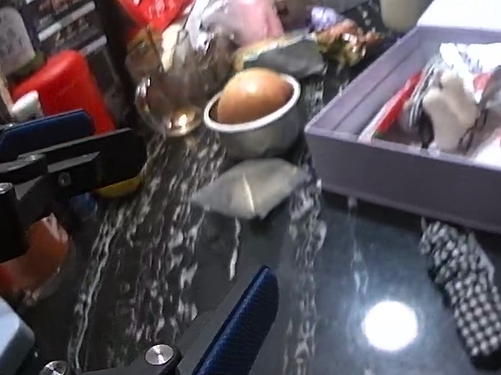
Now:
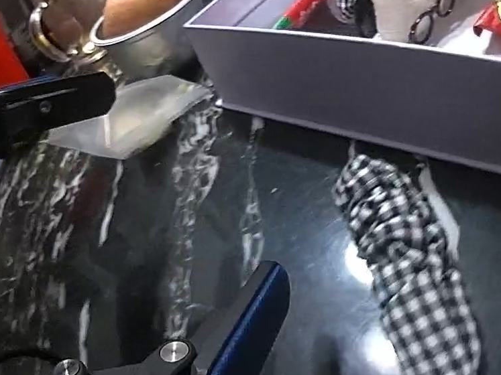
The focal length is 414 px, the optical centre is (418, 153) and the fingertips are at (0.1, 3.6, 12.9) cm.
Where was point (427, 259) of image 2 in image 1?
[479, 280]
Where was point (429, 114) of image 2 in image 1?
[474, 200]
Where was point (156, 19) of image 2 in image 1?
[267, 117]
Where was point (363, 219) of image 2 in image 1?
[442, 259]
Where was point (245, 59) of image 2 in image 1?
[346, 158]
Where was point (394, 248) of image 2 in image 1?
[461, 273]
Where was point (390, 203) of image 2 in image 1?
[458, 249]
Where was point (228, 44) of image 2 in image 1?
[336, 148]
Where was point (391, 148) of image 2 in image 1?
[447, 221]
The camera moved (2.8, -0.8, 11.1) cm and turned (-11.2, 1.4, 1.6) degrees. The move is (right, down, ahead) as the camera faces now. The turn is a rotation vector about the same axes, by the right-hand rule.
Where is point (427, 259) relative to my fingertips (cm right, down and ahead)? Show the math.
Match in image 1: (479, 280)
Lens distortion: too large to triangulate
Estimated depth ~ 12.9 cm
Right of the camera = (x - centre x) * depth / focal length = (427 - 418) * 12.9 / 414 = 0.3 cm
Down from the camera = (y - centre y) * depth / focal length = (259 - 153) * 12.9 / 414 = 3.3 cm
From the fingertips = (right, down, depth) - fingertips = (0.3, 3.3, 12.9) - (0.1, 3.6, 12.9) = (0.2, -0.3, 0.0) cm
Between the fingers? yes
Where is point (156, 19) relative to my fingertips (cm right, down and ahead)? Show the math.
Match in image 1: (267, 117)
Lens distortion: too large to triangulate
Estimated depth ~ 21.6 cm
Right of the camera ~ -16.7 cm
Down from the camera ~ -8.6 cm
From the fingertips = (right, down, depth) - fingertips = (-16.7, -8.6, 21.6) - (0.1, 3.6, 12.9) = (-16.8, -12.2, 8.7) cm
Between the fingers? no
